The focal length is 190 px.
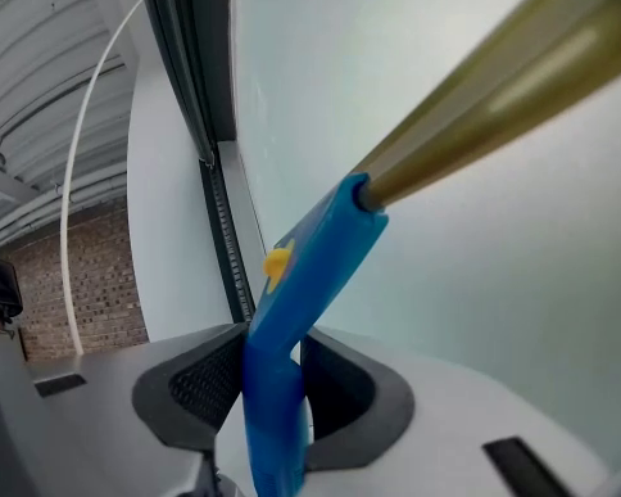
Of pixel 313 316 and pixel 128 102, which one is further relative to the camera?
pixel 128 102

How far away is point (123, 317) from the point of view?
107.8 centimetres

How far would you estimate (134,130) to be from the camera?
39.1 centimetres

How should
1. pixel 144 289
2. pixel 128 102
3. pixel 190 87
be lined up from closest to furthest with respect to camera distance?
pixel 190 87
pixel 144 289
pixel 128 102

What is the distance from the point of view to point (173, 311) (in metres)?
0.39

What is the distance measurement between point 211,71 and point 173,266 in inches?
16.70

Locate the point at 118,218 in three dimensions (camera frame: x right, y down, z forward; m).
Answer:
(-1.563, -0.227, 1.127)

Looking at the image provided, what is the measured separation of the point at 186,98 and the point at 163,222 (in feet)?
1.05

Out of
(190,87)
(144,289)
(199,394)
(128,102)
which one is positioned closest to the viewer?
(199,394)

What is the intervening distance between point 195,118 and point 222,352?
1.187 feet

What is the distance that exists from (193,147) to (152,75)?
0.43 meters

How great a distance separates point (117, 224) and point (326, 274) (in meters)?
1.90

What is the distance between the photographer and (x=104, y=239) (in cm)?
106.8

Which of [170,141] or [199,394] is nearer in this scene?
[199,394]

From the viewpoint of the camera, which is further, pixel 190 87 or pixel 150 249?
pixel 150 249

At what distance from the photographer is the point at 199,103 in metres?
0.24

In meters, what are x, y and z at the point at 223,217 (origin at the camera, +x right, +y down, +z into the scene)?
(-0.188, -0.067, 0.392)

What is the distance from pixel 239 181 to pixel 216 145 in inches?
4.26

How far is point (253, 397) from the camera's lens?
8.2 centimetres

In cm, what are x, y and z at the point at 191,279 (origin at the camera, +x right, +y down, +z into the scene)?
(-28.5, 7.9, 41.5)

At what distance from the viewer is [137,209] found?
1.270 feet

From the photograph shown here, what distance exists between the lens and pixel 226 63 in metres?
0.21

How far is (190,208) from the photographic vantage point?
16.86 inches
